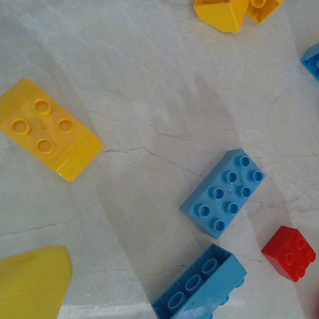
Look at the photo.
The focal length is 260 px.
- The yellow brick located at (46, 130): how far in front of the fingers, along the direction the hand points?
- approx. 74 millimetres
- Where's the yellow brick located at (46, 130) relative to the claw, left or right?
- left
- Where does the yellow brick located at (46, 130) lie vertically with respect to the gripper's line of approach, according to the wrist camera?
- 23 millimetres up
